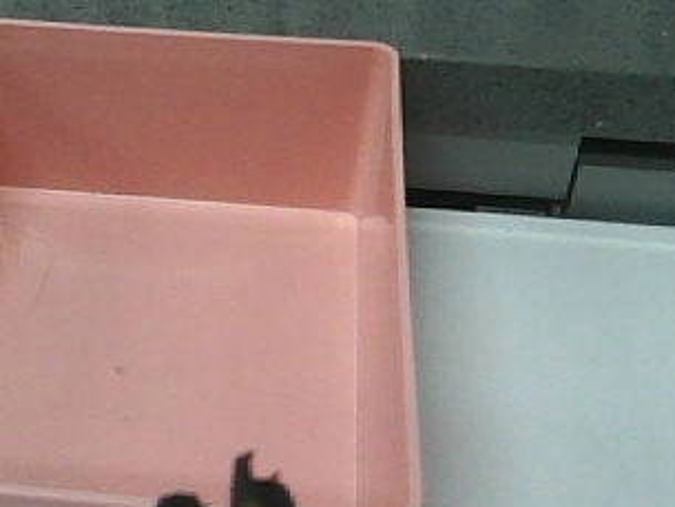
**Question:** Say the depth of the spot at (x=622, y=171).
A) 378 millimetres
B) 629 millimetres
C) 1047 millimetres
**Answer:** B

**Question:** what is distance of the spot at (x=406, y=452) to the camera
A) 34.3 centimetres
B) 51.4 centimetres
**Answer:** A

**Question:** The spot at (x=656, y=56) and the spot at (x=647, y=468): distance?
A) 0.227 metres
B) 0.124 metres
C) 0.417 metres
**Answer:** A

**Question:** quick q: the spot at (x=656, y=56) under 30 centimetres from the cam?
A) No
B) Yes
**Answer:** A

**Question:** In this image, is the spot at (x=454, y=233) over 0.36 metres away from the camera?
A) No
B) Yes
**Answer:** B

